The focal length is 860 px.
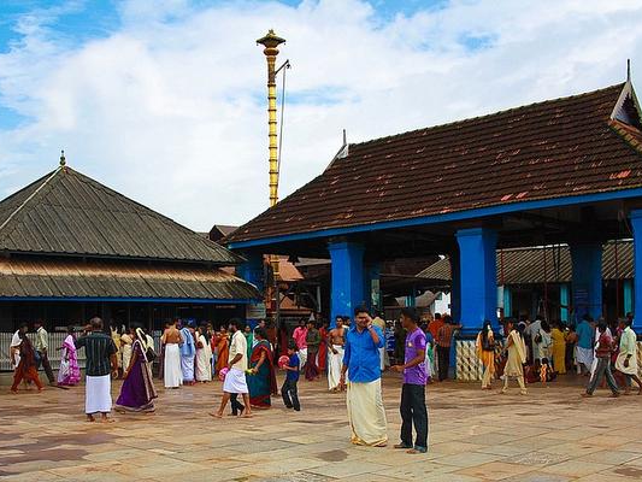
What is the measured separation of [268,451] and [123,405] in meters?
4.92

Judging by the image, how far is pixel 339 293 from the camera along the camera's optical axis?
2373 centimetres

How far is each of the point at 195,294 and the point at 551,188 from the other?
1066cm

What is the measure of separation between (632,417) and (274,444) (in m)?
5.62

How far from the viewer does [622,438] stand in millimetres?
10814

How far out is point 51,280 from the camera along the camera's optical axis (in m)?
21.8

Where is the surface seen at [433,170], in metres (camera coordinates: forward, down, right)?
(22.53, -1.84, 2.93)

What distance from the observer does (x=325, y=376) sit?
76.1 ft

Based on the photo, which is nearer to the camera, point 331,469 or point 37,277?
point 331,469

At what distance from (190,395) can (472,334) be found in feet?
22.0

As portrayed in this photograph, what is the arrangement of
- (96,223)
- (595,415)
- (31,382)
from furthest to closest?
(96,223) → (31,382) → (595,415)

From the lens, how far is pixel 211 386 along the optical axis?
68.6 feet

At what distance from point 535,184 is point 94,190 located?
14.6 meters

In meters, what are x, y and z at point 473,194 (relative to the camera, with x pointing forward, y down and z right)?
(20.18, -1.08, 3.58)

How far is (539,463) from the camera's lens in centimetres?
918

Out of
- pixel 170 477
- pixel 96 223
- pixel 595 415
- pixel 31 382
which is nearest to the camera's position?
pixel 170 477

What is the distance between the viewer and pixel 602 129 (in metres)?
19.4

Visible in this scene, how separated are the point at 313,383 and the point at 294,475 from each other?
12398mm

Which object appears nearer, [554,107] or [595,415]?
[595,415]

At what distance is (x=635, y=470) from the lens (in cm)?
870

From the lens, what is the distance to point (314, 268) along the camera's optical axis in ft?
135

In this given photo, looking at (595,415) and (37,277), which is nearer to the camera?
(595,415)

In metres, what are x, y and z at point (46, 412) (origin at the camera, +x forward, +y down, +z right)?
(14.87, 2.98, -4.77)
